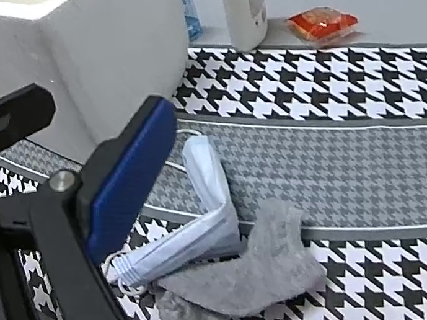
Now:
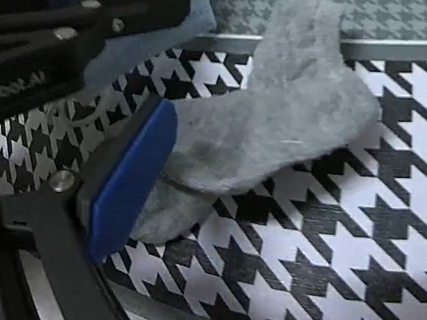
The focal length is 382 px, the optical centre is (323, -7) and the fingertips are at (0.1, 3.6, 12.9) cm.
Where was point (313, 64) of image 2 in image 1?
[285, 248]
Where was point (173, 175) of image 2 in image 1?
[206, 306]
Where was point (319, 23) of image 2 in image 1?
[288, 224]
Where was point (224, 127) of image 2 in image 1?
[233, 280]
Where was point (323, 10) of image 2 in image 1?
[290, 215]
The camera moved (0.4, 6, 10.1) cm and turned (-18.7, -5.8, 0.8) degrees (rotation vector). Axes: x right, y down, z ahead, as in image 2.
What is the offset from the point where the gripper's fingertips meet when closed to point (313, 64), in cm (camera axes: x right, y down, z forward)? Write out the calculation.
Same point in image 1: (285, 248)
Lens distortion: too large to triangulate
Depth ≈ 13.5 cm
Right of the camera = (x - centre x) × depth / focal length = (313 - 323) × 13.5 / 382 = -0.4 cm
Down from the camera = (y - centre y) × depth / focal length = (64 - (-7)) × 13.5 / 382 = 2.5 cm
From the fingertips = (right, down, depth) - fingertips = (-0.4, 2.5, 13.5) - (0.1, 3.6, 12.9) = (-0.5, -1.1, 0.6) cm
Between the fingers? maybe
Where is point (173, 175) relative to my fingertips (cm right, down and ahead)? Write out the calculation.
Same point in image 1: (206, 306)
Lens distortion: too large to triangulate
Depth ≈ 11.1 cm
Right of the camera ≈ -5.1 cm
Down from the camera ≈ 6.1 cm
From the fingertips = (right, down, depth) - fingertips = (-5.1, 6.1, 11.1) - (0.1, 3.6, 12.9) = (-5.2, 2.5, -1.8) cm
Between the fingers? no
